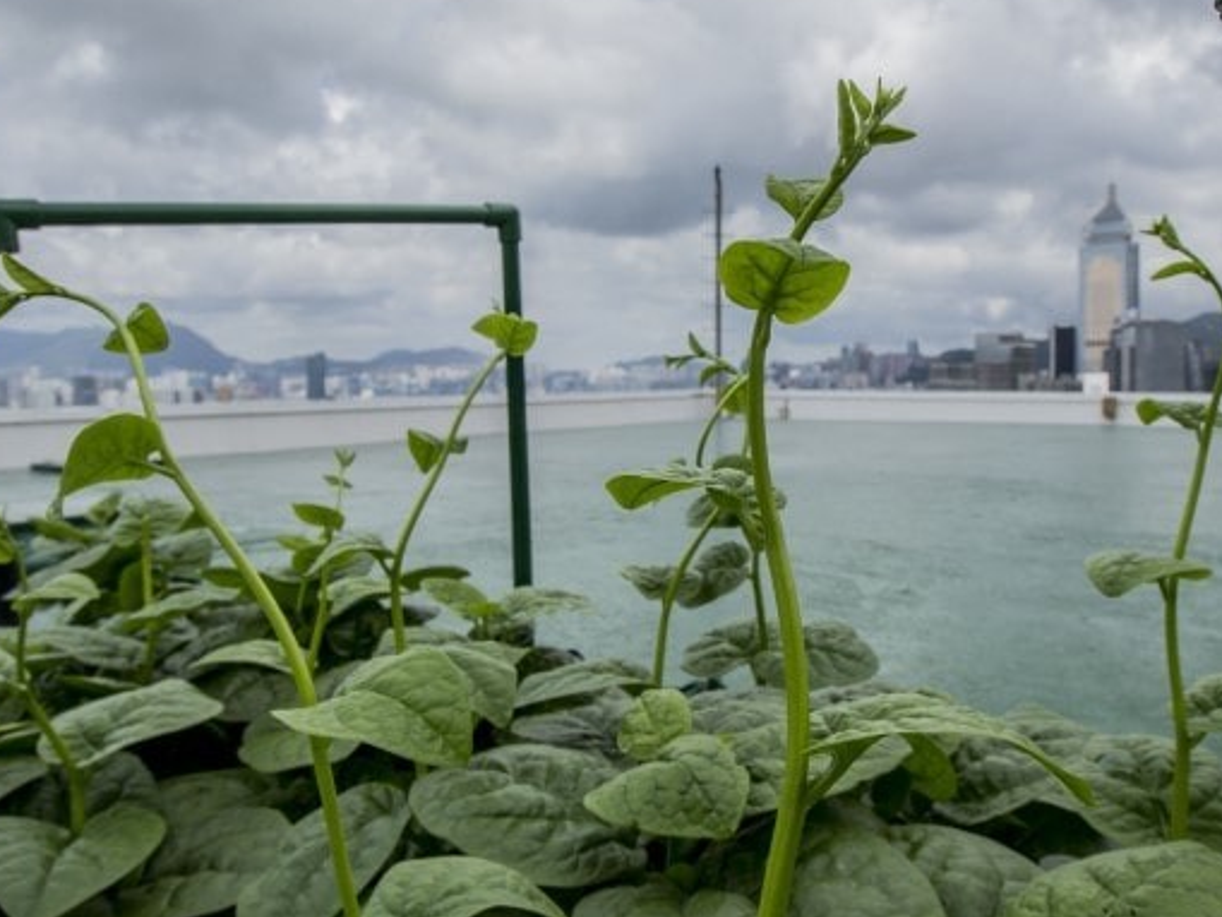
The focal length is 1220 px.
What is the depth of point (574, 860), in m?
0.583
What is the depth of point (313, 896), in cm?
57.6
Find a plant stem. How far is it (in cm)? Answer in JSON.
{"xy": [1177, 553], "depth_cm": 60.2}
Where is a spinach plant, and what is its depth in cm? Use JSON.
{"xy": [1182, 570], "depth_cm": 55.9}
